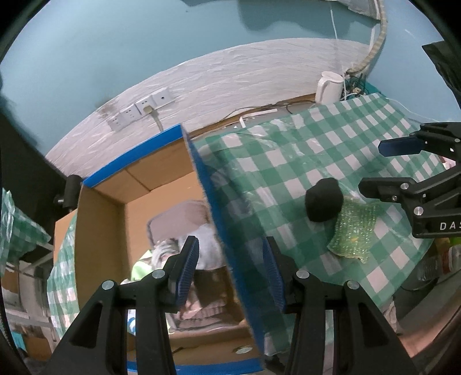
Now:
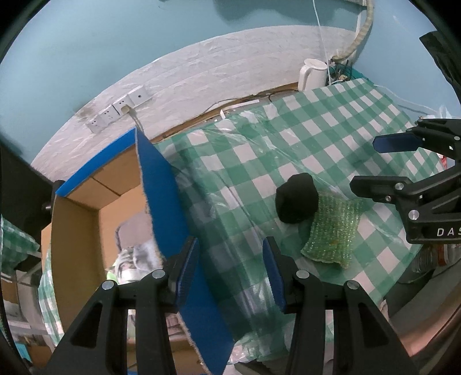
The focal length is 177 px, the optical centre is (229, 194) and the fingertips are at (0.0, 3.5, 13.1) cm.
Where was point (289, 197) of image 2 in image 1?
[317, 198]
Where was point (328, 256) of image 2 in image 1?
[350, 251]
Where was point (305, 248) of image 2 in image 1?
[331, 243]
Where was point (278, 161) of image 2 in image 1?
[306, 166]
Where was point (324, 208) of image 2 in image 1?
[346, 210]
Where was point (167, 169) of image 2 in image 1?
[203, 167]
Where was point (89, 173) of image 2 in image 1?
[123, 165]
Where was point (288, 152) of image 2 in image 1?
[314, 159]
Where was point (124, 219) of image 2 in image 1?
[156, 213]
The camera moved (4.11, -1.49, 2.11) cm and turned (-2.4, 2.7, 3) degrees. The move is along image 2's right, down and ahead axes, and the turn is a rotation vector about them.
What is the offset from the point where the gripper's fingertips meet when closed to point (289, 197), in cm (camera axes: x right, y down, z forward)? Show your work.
In image 1: (317, 198)
Lens distortion: too large to triangulate
Estimated depth: about 21.2 cm
Right of the camera: about 7.5 cm
Down from the camera: about 0.4 cm
Offset = (right, down, depth) - fingertips = (7.5, 0.4, 21.2) - (0.0, 3.5, 13.1) = (7.5, -3.1, 8.1) cm
Would closing now pinch that exact spot? no
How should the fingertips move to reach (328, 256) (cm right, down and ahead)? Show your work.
In image 1: (350, 251)
Lens distortion: too large to triangulate
Estimated depth: about 19.4 cm
Right of the camera: about 13.0 cm
Down from the camera: about 8.0 cm
Offset = (right, down, depth) - fingertips = (13.0, 8.0, 19.4) - (0.0, 3.5, 13.1) = (13.0, 4.5, 6.3) cm
Would closing now pinch that exact spot? no
